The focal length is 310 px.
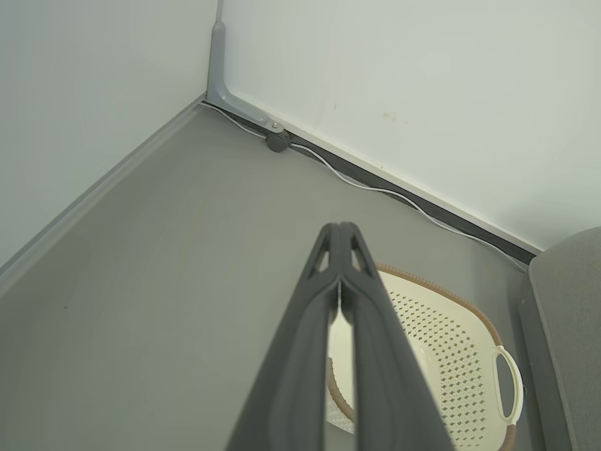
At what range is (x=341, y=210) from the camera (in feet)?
2.257

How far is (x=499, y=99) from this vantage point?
21.40 inches

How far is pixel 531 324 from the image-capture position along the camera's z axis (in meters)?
0.573

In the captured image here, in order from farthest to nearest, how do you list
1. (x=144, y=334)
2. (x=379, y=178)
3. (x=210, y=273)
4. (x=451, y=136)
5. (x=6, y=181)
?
(x=379, y=178) → (x=451, y=136) → (x=210, y=273) → (x=144, y=334) → (x=6, y=181)

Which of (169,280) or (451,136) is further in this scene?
(451,136)

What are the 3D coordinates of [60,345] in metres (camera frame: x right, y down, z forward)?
(-0.300, 0.150, 0.400)

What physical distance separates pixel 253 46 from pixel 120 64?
29.6 cm

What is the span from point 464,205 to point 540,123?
248 mm

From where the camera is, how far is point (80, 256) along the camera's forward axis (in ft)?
1.537

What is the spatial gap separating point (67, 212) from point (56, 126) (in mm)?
132

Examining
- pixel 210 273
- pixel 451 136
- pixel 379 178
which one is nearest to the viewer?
pixel 210 273

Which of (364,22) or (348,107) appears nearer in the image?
(364,22)

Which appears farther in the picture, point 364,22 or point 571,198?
point 571,198

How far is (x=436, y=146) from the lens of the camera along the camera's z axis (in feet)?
2.135

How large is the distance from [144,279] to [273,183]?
312 mm

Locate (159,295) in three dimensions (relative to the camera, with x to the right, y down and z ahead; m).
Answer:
(-0.208, 0.104, 0.472)

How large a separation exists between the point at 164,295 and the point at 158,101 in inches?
12.58

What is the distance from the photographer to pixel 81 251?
1.552ft

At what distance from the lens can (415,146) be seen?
26.23 inches

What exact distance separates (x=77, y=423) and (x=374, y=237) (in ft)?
1.834

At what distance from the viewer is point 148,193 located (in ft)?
1.846

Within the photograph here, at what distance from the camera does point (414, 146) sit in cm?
66.7

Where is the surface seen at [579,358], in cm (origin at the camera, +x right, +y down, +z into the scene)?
(45.2, 21.8, 44.5)
